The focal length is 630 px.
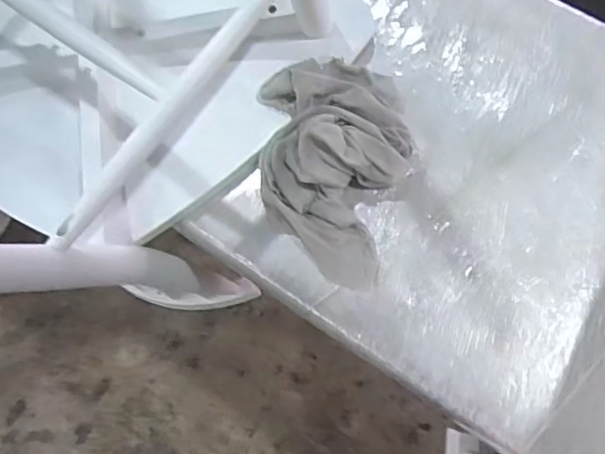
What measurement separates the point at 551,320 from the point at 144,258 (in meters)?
0.443

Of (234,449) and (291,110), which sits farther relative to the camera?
(234,449)

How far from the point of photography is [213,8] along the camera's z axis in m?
0.770

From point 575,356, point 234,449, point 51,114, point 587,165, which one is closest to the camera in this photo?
point 575,356

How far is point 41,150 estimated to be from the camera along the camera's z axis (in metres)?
0.756

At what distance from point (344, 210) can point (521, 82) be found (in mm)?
271

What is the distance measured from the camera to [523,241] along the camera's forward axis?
663 mm

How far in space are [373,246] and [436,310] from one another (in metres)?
0.097

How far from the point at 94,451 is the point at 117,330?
25.8cm

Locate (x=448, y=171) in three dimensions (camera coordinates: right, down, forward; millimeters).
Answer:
(165, -63, 698)

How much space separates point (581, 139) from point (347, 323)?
34.2 cm

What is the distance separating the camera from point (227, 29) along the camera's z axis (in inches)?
23.73

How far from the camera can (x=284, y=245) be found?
2.281 feet

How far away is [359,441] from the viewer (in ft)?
4.118

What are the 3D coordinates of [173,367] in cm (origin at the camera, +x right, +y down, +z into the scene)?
(-25.7, 28.5, 132.6)

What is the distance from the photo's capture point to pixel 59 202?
766 mm

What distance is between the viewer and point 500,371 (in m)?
0.619

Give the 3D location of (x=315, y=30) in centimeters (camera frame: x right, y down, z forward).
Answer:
(1.6, -23.0, 73.6)

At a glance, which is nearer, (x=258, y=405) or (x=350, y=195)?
(x=350, y=195)

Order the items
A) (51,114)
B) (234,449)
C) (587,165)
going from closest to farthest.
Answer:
(587,165) < (51,114) < (234,449)

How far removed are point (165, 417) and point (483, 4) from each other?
38.86 inches

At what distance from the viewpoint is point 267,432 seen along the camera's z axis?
4.193 ft

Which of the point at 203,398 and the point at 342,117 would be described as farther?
the point at 203,398
